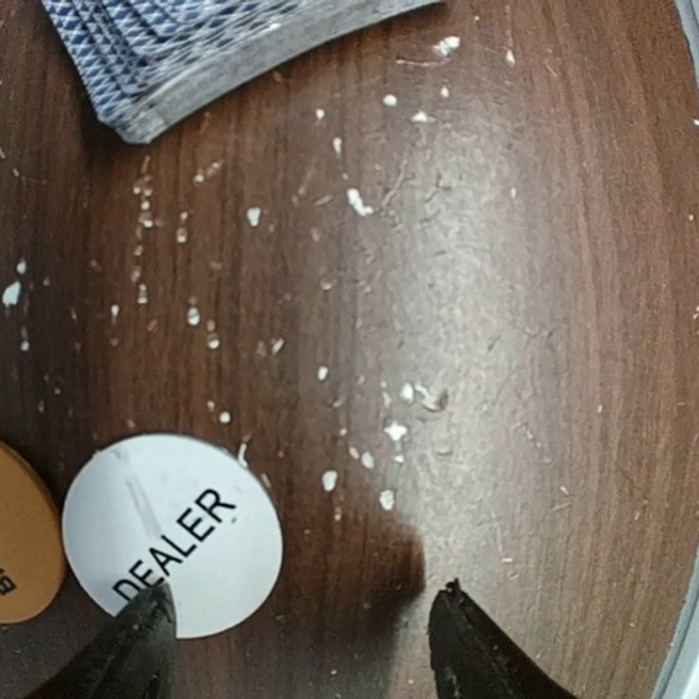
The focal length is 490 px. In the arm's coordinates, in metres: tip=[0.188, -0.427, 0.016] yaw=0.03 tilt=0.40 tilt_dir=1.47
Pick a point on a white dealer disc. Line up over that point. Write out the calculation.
White dealer disc: at (162, 506)
Going straight down, the gripper lands at: (301, 598)
Gap right in the image ≈ -0.028 m
Gap up in the image ≈ 0.024 m
Image right, in the arm's axes = (cos(yaw), sin(yaw)) = (cos(0.03), sin(0.03)) = (1.000, 0.030)
Image up, in the arm's axes = (-sin(yaw), cos(yaw)) = (-0.030, 1.000)
Move = gap right · image right + gap up · image up = -0.028 · (1.000, 0.030) + 0.024 · (-0.030, 1.000) = (-0.029, 0.023) m
Target = tip + move = (0.188, -0.427) + (-0.029, 0.023) = (0.159, -0.404) m
Distance to move = √((-0.029)² + 0.023²) = 0.037 m
Lined up before moving (within 0.02 m)? 0.037 ≥ 0.02, so no
